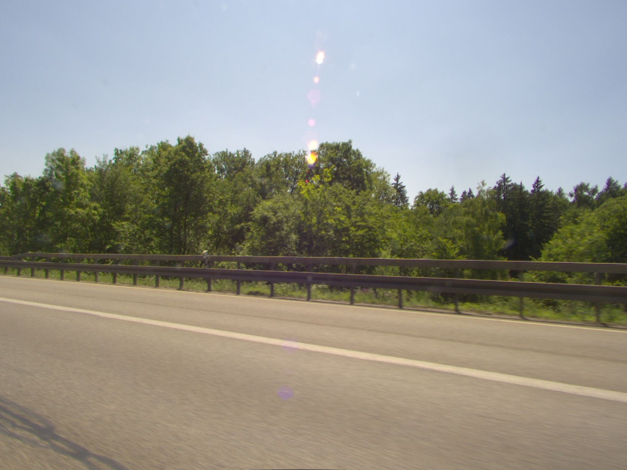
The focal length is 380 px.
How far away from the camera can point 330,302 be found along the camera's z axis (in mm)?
10721

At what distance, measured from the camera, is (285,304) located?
973 cm

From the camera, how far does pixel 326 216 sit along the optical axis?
64.4 feet

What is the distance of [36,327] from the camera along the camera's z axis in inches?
269

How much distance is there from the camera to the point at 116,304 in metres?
9.57

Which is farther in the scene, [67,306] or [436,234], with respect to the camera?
[436,234]

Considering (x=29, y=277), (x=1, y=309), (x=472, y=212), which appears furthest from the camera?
(x=472, y=212)

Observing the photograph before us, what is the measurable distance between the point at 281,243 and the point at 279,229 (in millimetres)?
1982

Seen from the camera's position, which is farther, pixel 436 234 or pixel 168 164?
pixel 436 234

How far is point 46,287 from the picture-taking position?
13280 millimetres

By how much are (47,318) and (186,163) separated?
16112mm

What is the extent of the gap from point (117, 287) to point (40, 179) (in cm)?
2755

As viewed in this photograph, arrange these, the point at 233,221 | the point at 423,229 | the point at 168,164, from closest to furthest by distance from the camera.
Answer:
the point at 168,164, the point at 233,221, the point at 423,229

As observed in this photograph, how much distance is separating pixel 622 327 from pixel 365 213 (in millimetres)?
14782

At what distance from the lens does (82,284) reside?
1443cm

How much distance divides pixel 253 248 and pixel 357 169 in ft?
75.4

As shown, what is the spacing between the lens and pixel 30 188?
108 feet

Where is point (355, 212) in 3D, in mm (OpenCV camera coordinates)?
(2381, -1264, 22224)

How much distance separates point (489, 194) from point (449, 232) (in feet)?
14.7

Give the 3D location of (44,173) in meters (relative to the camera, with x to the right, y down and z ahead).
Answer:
(-24.36, -5.34, 33.90)

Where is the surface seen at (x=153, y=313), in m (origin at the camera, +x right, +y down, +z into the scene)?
(-3.54, 1.67, 8.30)

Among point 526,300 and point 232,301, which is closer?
point 526,300

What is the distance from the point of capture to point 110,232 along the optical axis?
97.7ft
